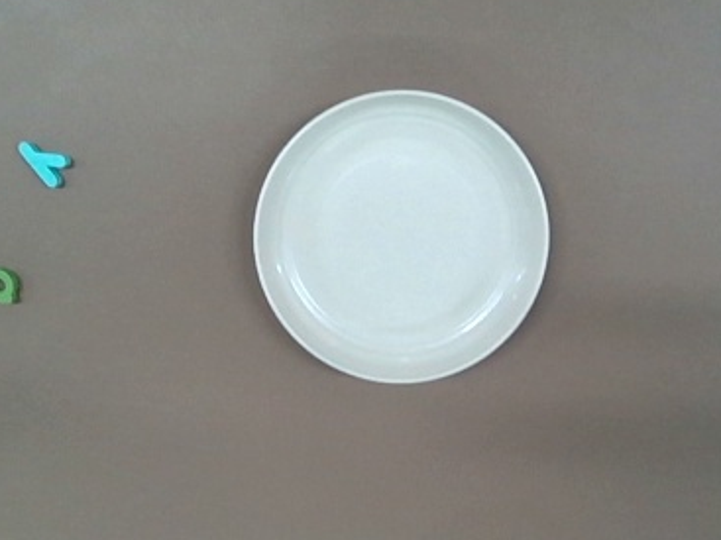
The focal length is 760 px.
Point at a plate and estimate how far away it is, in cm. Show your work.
Location: (399, 216)
Edges: (254, 236), (549, 236)
Span in the image = 549 - 254 = 295 px
True span ≈ 19.8 cm
Distance from the camera = focal length * true span / span in the image = 760 * 19.8 / 295 = 51.0 cm
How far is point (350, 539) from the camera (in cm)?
59.2
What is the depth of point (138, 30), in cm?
50.0
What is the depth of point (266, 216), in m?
0.509
